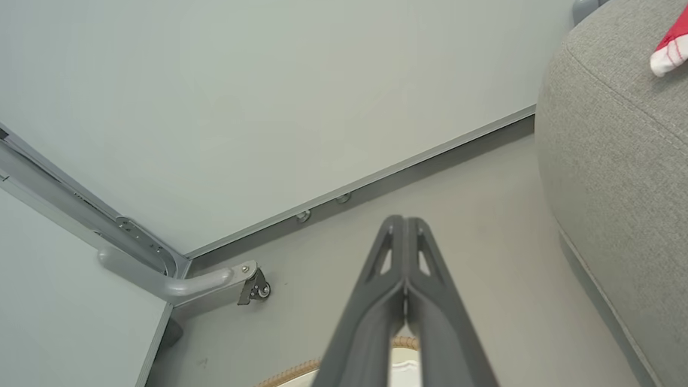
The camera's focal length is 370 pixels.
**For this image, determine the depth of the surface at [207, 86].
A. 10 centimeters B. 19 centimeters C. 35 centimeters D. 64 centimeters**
D. 64 centimeters

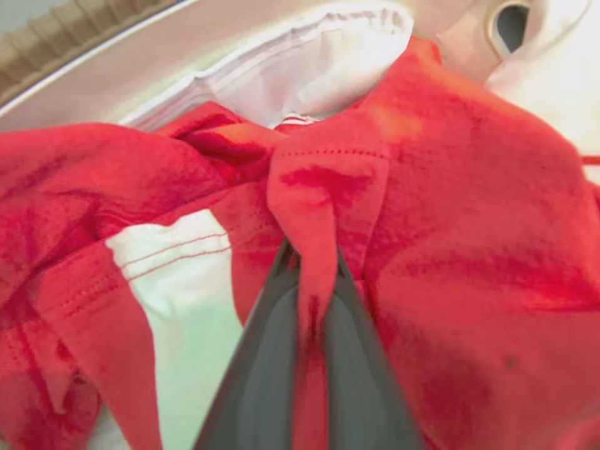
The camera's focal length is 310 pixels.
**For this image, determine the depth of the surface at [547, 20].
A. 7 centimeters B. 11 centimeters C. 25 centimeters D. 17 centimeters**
B. 11 centimeters

